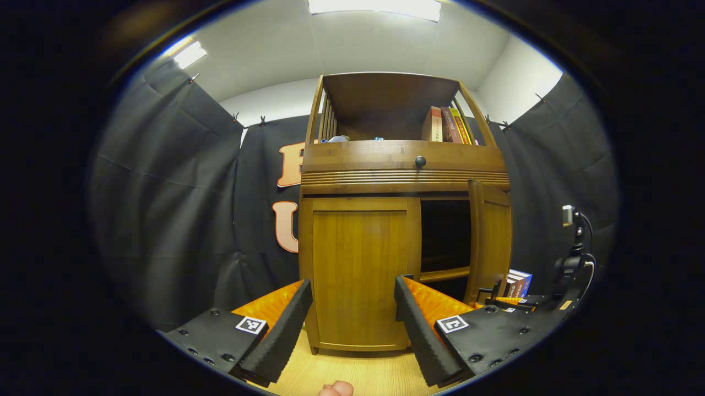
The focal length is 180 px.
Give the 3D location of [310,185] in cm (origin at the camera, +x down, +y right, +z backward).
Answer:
(-4.1, -9.7, -40.9)

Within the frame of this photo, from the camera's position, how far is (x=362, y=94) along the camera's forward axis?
2.215 ft

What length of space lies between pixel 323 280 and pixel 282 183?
73.9cm

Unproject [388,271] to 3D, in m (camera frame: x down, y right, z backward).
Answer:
(0.181, 0.084, -0.359)

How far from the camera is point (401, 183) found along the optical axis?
0.39 meters

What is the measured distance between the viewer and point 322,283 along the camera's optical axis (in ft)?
1.20

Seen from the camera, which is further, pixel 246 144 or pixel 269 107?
pixel 269 107

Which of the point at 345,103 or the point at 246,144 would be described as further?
the point at 246,144

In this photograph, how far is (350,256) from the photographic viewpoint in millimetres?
374

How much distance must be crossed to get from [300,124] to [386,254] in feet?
3.58

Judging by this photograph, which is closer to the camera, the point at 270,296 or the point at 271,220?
the point at 270,296

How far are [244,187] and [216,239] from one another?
16.18 inches

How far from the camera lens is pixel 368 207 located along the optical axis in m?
0.39

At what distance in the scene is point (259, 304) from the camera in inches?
3.48

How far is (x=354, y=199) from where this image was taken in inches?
15.51

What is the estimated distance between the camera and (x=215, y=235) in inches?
28.97

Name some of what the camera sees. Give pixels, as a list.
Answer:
- pale wooden counter [358, 379]

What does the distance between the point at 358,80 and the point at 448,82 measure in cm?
40.0
